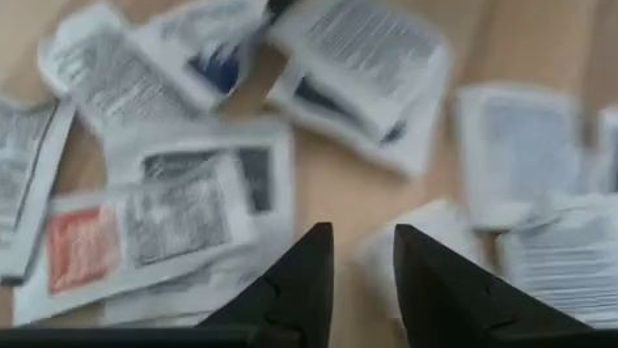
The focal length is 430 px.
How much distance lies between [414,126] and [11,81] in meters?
0.124

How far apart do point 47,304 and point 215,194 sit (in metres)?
0.048

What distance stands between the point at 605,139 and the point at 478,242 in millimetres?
63

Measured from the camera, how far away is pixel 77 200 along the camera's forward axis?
11.6 centimetres

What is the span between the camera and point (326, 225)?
0.342ft

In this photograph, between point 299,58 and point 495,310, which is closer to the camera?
point 495,310

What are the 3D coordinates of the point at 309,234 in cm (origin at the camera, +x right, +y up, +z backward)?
(0.0, -1.4, -9.7)

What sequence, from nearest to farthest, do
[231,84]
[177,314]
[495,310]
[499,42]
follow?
[495,310] < [177,314] < [231,84] < [499,42]

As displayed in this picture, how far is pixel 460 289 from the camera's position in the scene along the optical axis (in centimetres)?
6.8

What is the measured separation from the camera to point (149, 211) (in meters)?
0.115

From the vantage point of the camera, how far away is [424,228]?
4.95 inches

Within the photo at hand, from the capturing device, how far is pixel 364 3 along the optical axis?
14.4 cm

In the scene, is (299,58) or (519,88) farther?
(519,88)

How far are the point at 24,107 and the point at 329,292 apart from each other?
10.3cm

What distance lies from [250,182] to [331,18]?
6.0cm

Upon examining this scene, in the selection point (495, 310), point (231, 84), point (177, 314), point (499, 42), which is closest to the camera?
point (495, 310)

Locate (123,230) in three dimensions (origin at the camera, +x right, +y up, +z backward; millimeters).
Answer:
(-49, -15, -113)

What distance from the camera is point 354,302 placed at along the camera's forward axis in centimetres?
11.7

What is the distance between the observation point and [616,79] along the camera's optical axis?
0.503ft

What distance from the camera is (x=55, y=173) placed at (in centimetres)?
11.8

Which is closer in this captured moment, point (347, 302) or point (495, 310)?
point (495, 310)

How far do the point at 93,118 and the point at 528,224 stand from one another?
13.4cm

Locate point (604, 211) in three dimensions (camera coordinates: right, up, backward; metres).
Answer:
(0.095, -0.012, -0.132)
